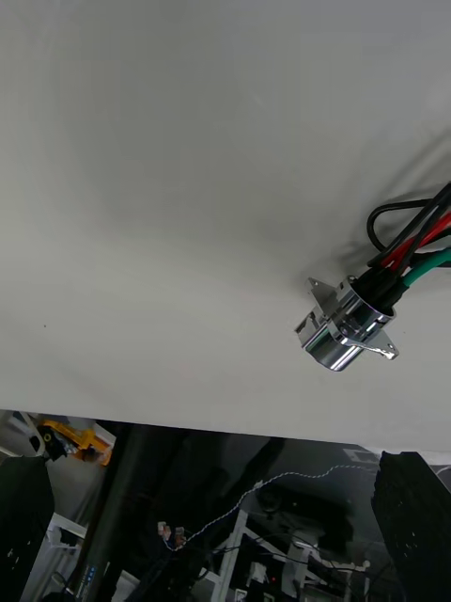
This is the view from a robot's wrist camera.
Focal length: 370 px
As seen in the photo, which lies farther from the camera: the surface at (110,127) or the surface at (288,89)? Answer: surface at (110,127)
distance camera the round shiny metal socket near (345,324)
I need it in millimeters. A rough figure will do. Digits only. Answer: 125
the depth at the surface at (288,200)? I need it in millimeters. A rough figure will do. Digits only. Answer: 131
